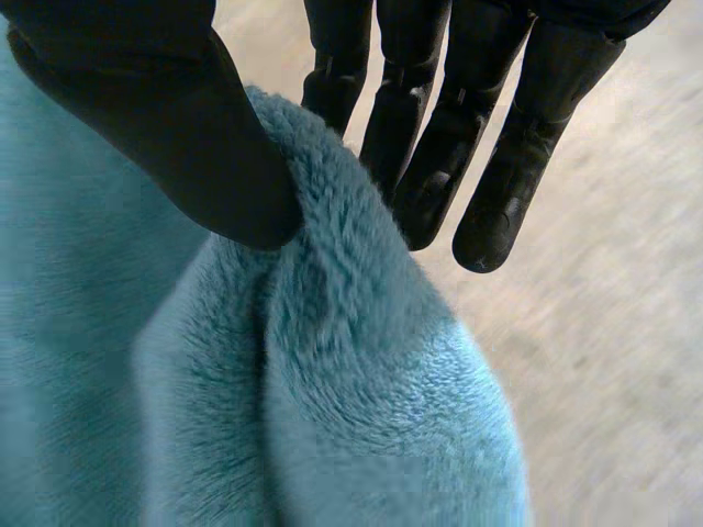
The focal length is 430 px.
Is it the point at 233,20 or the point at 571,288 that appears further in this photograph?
the point at 233,20

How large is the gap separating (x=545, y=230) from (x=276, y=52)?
0.562 metres

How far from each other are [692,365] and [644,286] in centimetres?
11.3

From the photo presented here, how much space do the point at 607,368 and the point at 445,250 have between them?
0.862 ft

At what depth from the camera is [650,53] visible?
688 millimetres

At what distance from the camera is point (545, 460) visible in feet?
1.776

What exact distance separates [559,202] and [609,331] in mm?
195

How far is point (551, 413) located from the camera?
556 millimetres

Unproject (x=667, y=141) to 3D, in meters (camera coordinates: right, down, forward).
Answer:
(0.481, -0.179, 0.645)

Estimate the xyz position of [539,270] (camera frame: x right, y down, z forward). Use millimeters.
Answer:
(272, 15, 611)

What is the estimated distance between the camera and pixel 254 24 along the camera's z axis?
81.7 cm

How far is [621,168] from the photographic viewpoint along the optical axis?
644mm

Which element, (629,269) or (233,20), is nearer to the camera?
(629,269)

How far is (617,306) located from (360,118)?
48.0 centimetres

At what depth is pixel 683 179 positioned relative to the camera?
62.6 centimetres

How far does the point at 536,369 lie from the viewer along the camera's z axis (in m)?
0.572

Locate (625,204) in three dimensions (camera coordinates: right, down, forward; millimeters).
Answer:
(407, -81, 628)

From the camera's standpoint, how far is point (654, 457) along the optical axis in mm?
527

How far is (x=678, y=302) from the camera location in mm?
582

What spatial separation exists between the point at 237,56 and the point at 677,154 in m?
0.744

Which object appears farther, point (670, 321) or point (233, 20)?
point (233, 20)
